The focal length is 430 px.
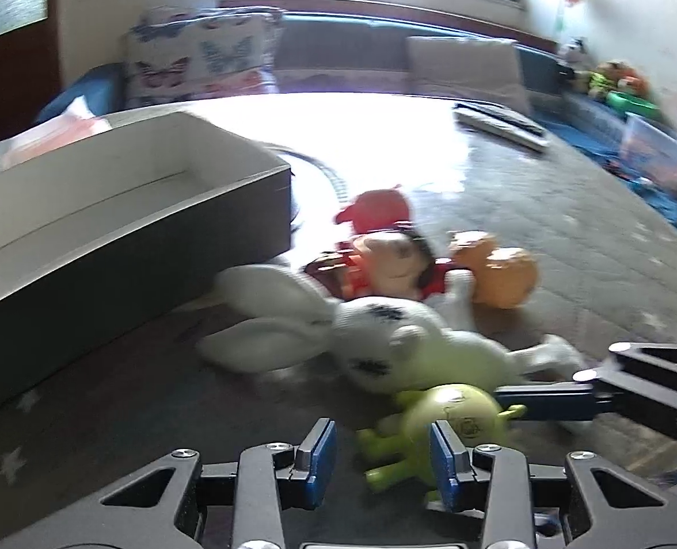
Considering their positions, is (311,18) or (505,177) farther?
(311,18)

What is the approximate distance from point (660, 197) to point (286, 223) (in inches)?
69.22

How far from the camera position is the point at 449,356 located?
0.667 feet

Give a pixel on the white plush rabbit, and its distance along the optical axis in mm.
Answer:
(381, 333), 203 mm

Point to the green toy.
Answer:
(452, 411)

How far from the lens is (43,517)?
154 millimetres

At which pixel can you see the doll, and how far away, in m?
[395, 261], 0.249 m

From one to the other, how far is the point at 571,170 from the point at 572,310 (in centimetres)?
36.2

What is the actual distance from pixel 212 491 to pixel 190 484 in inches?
0.46

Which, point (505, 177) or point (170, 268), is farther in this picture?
point (505, 177)

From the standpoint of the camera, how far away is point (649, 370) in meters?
0.154

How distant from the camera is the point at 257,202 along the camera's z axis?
279mm

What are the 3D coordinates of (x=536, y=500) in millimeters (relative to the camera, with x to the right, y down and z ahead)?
(46, 52, 83)

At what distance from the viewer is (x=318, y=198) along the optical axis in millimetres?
408

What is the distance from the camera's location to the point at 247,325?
0.222m

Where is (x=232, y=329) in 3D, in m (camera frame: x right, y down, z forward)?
(-0.057, 0.028, 0.223)

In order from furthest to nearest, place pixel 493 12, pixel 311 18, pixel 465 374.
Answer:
1. pixel 493 12
2. pixel 311 18
3. pixel 465 374

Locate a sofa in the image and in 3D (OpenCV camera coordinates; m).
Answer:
(323, 45), at (-0.095, -1.073, 1.805)

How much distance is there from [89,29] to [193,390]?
213.1 centimetres

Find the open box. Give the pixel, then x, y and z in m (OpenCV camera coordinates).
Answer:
(111, 243), at (-0.124, -0.020, 0.211)

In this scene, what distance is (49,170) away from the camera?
317 mm

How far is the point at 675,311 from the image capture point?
0.324 meters

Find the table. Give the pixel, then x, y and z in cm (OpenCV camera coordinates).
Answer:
[582, 221], at (27.7, -6.8, 43.6)
